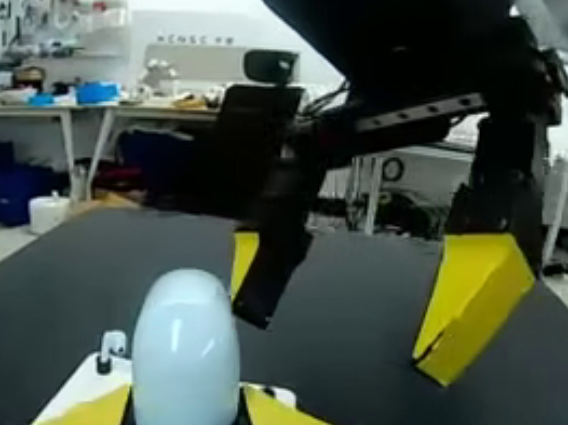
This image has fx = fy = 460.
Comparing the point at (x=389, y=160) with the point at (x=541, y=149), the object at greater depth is the point at (x=389, y=160).
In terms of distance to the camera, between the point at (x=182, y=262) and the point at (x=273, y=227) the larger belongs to the point at (x=182, y=262).
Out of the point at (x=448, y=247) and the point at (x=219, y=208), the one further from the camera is the point at (x=219, y=208).
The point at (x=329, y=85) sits 115 in from the camera.
